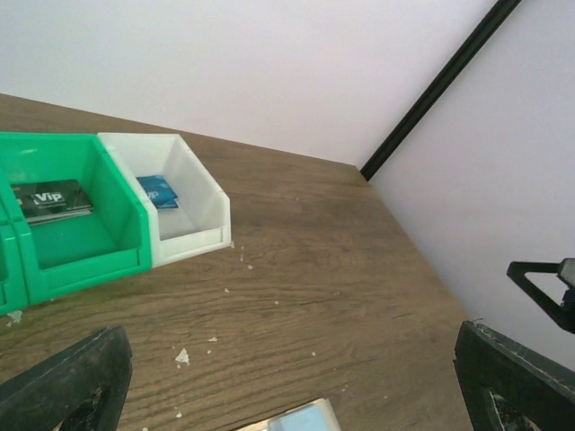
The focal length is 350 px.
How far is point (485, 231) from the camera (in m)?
0.770
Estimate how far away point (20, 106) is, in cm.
51.8
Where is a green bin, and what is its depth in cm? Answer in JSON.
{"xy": [83, 247], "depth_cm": 40.7}
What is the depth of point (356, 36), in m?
0.686
